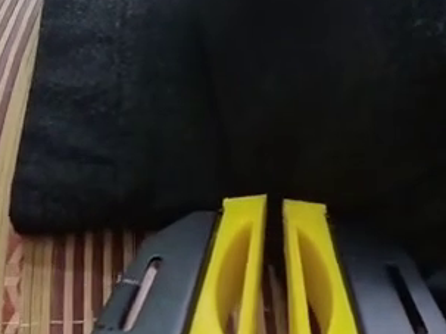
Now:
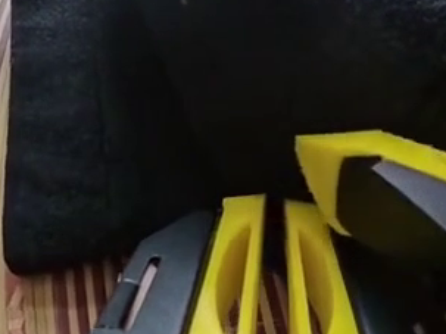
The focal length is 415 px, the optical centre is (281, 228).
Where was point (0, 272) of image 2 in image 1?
[4, 230]
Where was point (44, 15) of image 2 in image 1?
out of view
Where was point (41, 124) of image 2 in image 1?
[62, 92]
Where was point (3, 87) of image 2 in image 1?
[29, 55]
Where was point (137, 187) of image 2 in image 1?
[146, 163]
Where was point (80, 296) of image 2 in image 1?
[77, 261]
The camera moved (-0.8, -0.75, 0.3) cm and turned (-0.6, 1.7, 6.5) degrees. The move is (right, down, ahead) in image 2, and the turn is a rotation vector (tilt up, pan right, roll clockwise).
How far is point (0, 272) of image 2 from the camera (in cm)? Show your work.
Same point in image 1: (4, 230)
Lens distortion: too large to triangulate
Depth ≈ 20.6 cm
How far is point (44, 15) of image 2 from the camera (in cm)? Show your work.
Same point in image 1: out of view, so can't triangulate
Depth ≈ 26.1 cm
